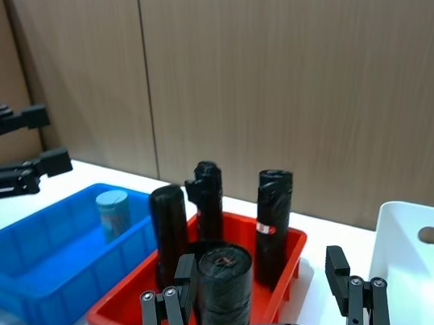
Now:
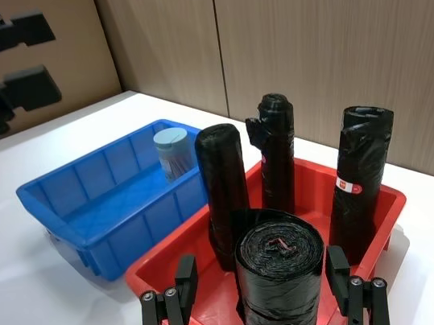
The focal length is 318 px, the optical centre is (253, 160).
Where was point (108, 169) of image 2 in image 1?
[46, 231]
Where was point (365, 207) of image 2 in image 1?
[278, 244]
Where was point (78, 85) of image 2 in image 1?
out of view
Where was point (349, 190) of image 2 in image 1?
[267, 231]
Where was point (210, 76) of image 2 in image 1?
[142, 143]
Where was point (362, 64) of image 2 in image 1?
[270, 137]
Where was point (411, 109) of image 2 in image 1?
[307, 170]
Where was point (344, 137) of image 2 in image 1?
[260, 192]
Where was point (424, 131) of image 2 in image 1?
[318, 186]
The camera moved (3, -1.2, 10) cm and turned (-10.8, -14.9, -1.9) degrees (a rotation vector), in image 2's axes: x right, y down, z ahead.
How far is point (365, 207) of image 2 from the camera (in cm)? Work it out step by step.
Same point in image 1: (278, 244)
Lens distortion: small
Without the rotation = (278, 244) rotated by (10.8, 14.9, 1.9) degrees = (361, 187)
Shift in y = 187 - 207 = -20 px
Pixels from centre = 187 - 160 = 27 px
Depth = (focal length · move down - pixels from centre · move ahead) / shift = (318 · (-1.2) - 27 · 10) / (-20) = (-381.6 - 270) / (-20) = -651.6 / (-20) = 32.6 cm
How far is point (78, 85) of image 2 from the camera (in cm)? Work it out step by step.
Same point in image 1: out of view, so can't triangulate
Depth ≈ 78.2 cm
